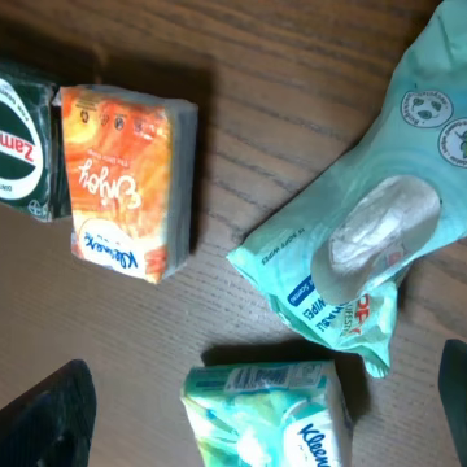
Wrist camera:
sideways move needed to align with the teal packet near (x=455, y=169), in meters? I'd say 0.054 meters to the right.
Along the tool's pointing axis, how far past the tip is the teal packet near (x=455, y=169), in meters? The teal packet near (x=455, y=169): 0.038 meters.
